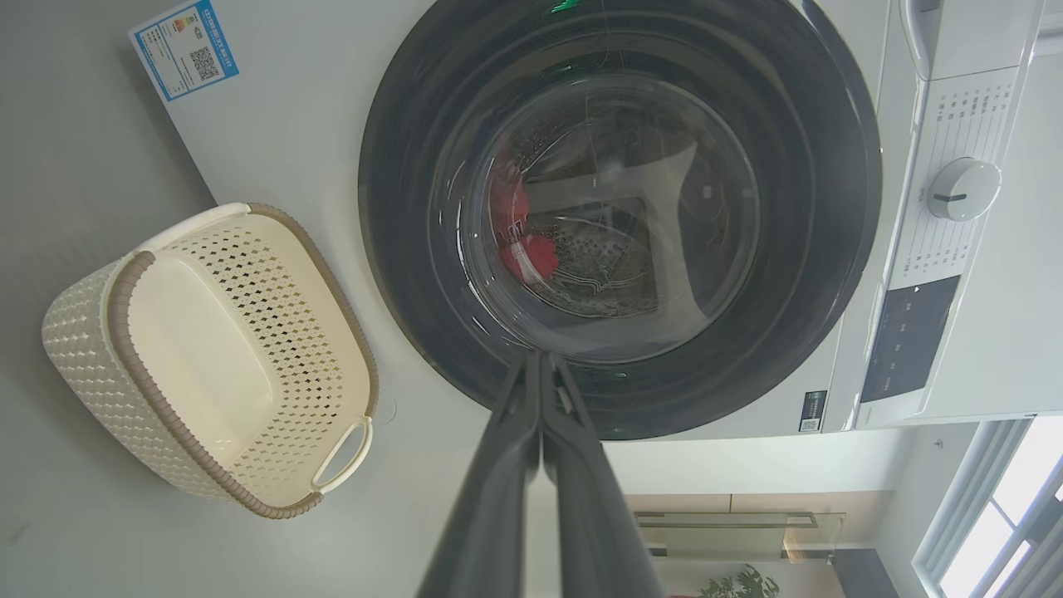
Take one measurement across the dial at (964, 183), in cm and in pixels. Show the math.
Real size ≈ 4.9 cm
Edge pixels: (953, 220), (973, 157)
Apparent size = √((973 − 953)² + (220 − 157)²) = 66 px
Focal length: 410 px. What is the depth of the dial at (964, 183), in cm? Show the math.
Depth = focal length × real size ÷ apparent size = 410 × 4.9 ÷ 66 = 30.4 cm
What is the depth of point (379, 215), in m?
0.364
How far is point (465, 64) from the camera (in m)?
0.316
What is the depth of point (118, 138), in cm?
37.8
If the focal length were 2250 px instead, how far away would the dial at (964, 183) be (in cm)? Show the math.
Depth = focal length × real size ÷ apparent size = 2250 × 4.9 ÷ 66 = 167.0 cm
